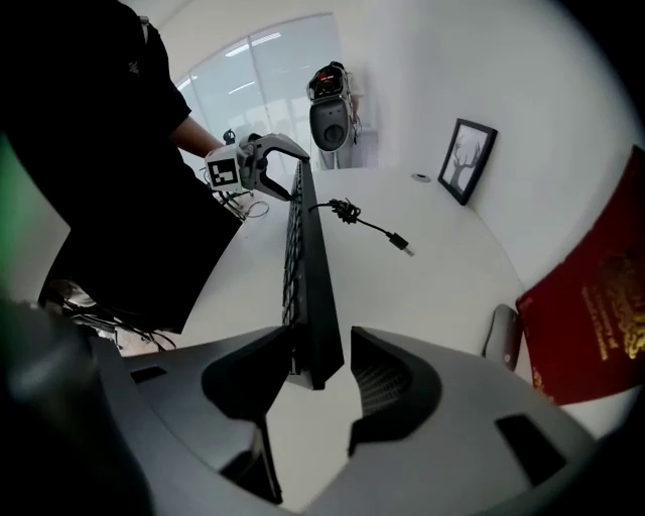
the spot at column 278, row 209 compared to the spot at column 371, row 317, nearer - the spot at column 371, row 317
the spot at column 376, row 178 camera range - 44 centimeters
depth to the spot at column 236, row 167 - 24 centimeters
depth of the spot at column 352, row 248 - 26 centimeters
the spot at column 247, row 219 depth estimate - 38 centimeters
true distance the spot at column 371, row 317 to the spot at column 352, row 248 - 12 centimeters
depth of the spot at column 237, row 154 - 23 centimeters
